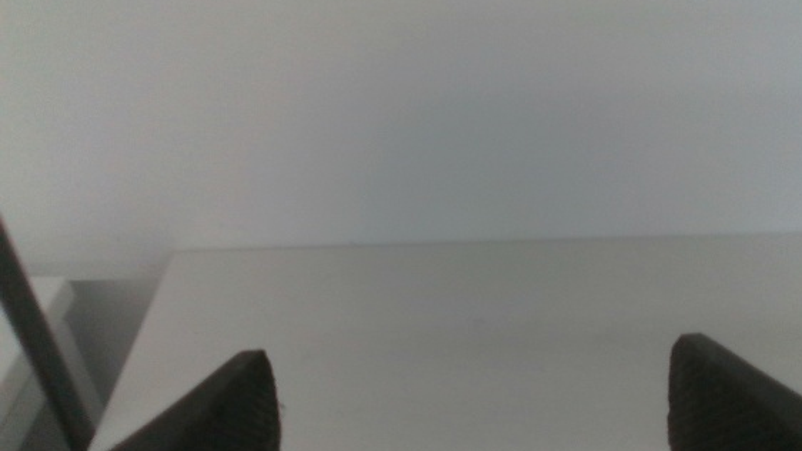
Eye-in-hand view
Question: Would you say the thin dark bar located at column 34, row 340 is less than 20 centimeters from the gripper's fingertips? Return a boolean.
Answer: false

